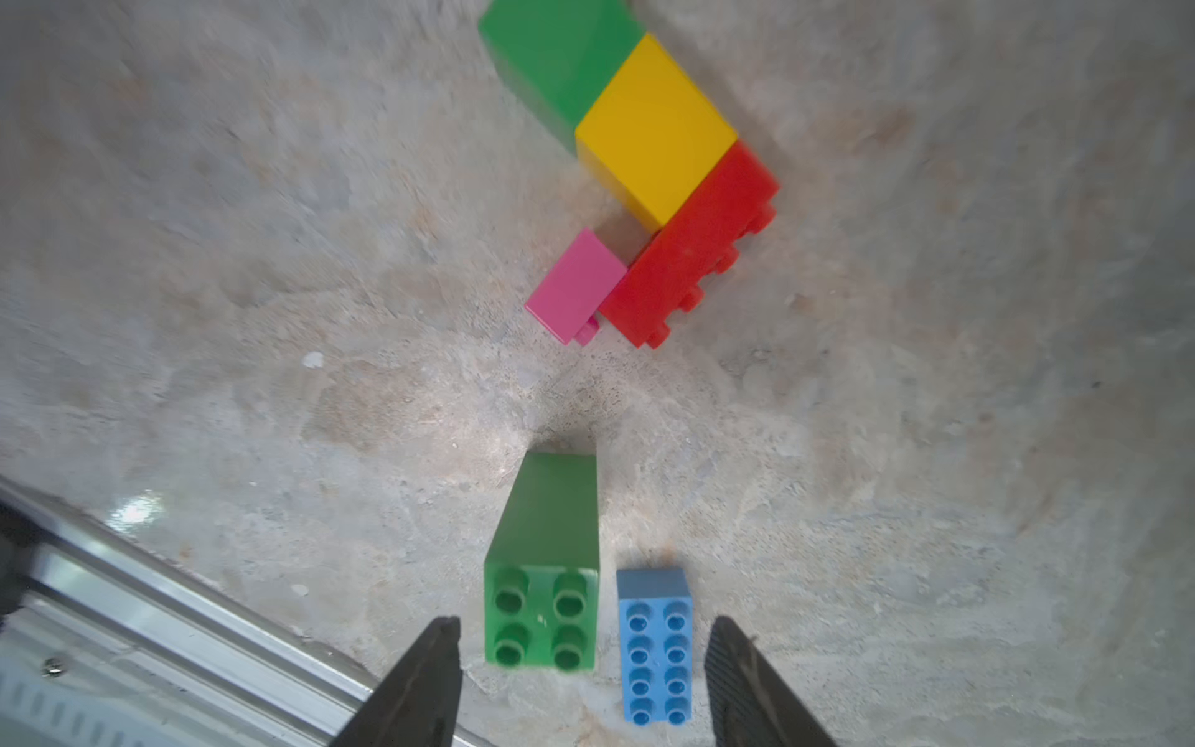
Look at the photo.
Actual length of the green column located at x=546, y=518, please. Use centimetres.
about 7.7 cm
